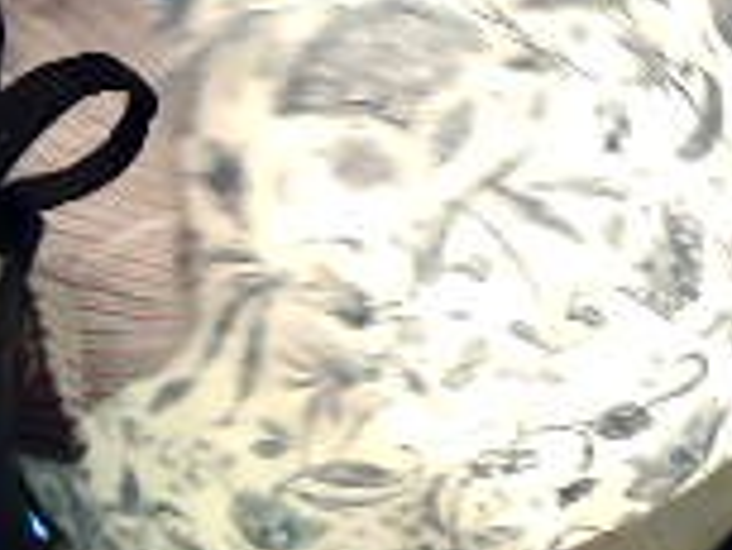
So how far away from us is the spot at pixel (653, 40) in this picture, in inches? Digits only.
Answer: 6.8
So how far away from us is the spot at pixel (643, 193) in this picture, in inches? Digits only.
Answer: 7.5
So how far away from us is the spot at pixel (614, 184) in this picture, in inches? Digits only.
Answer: 7.5
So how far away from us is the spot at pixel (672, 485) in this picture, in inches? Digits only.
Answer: 8.4
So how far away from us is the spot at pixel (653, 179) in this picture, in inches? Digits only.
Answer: 7.4
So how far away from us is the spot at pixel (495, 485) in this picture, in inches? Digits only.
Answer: 8.5
